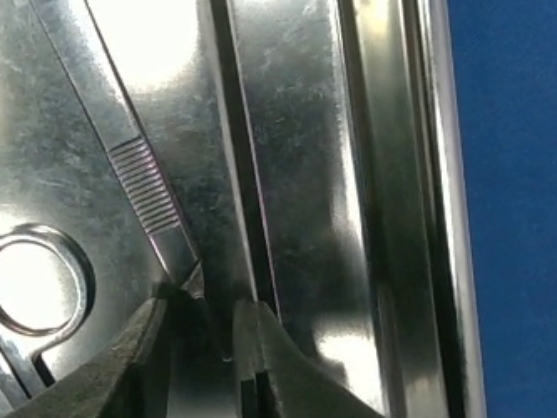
Can you tell how far point (104, 47) is from the camera?

~142 mm

camera to point (114, 137) distance pls

~145 mm

Distance of point (124, 77) from the lens?

~143 mm

From this vantage point, how far off is point (467, 246)?

~112 mm

Please compute the straight-line distance between point (114, 137) and point (111, 166).

~6 mm

